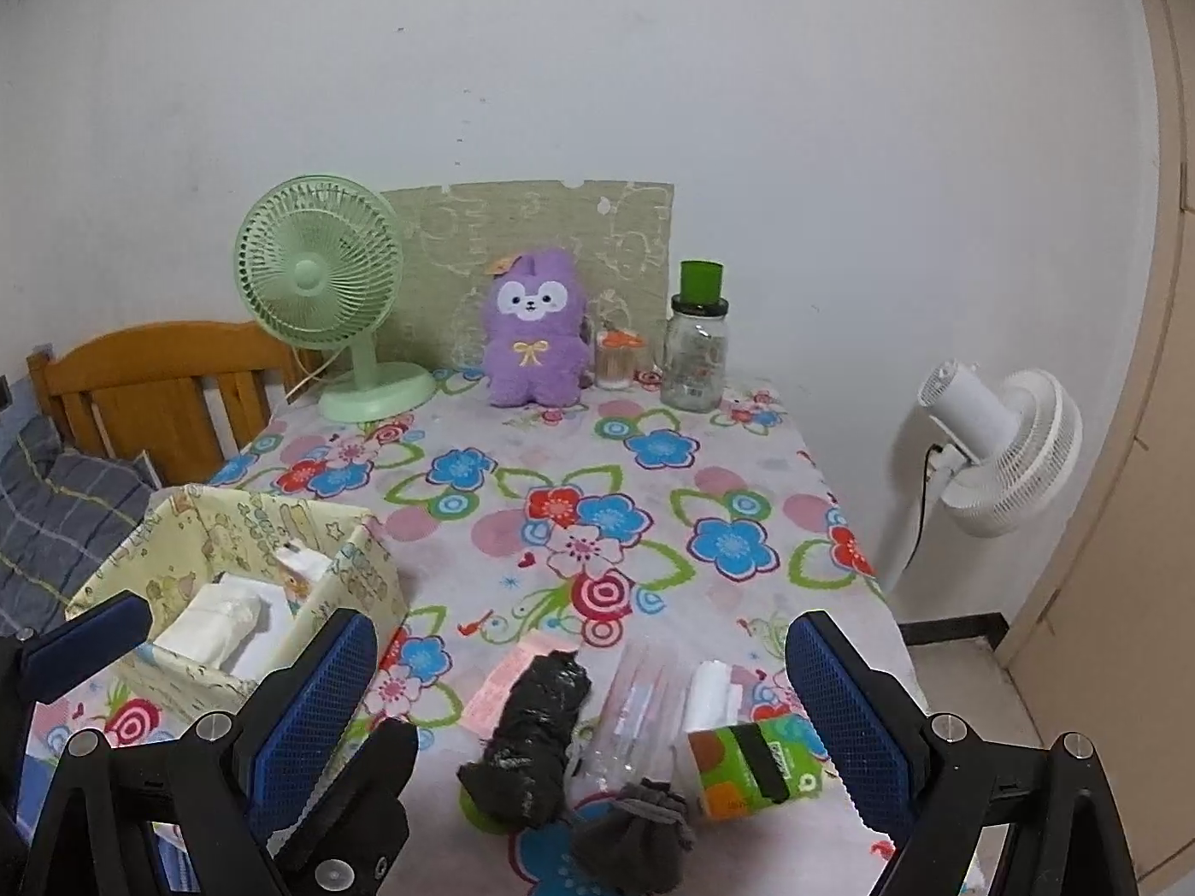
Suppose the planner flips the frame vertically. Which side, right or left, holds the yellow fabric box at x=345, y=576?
left
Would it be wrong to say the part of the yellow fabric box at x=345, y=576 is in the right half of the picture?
yes
